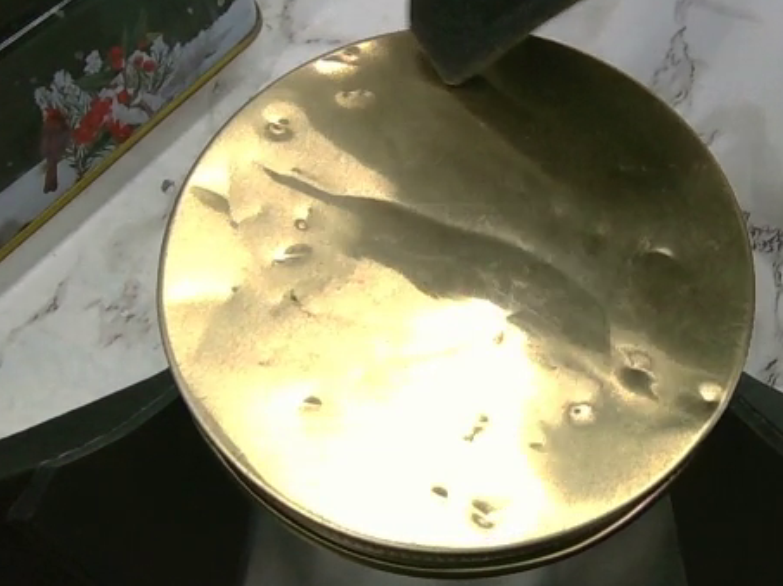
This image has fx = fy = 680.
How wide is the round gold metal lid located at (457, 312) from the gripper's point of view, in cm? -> Around 7.9 cm across.
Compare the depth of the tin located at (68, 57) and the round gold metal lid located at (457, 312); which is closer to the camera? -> The closer one is the round gold metal lid.
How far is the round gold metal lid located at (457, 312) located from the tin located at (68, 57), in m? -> 0.121 m
